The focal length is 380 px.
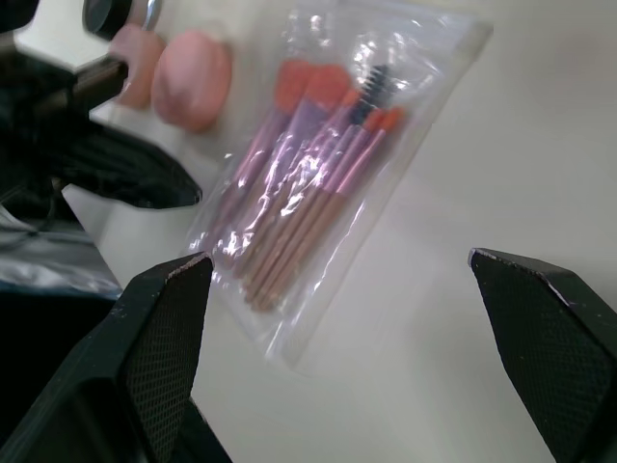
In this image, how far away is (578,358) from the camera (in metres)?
0.063

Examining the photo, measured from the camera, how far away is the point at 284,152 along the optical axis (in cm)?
17.9

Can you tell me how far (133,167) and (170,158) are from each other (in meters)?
0.016

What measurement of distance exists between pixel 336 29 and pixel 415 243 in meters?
0.103

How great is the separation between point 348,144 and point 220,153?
0.086 metres

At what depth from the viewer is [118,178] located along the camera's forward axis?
16.4cm

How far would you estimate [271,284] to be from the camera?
6.94 inches

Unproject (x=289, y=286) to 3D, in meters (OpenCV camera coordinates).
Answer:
(-0.009, 0.026, 0.170)

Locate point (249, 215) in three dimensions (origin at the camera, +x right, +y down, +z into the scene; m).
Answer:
(-0.030, -0.007, 0.190)

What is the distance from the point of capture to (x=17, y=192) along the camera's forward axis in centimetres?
16.1

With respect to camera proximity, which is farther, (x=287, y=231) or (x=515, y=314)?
(x=287, y=231)

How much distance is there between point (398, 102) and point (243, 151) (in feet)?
0.285

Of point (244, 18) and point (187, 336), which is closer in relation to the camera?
point (187, 336)

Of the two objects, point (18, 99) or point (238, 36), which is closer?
point (18, 99)

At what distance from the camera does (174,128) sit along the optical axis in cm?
24.4

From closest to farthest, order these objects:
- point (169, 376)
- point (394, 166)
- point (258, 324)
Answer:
point (169, 376) < point (394, 166) < point (258, 324)

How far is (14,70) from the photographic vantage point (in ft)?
0.507

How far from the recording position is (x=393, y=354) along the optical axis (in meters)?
0.136

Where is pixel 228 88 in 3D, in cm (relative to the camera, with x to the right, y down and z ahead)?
(-4.5, -7.7, 20.7)

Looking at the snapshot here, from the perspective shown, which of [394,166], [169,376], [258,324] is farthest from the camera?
[258,324]

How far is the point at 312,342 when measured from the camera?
0.161 m

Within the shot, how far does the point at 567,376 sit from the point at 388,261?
0.264 ft
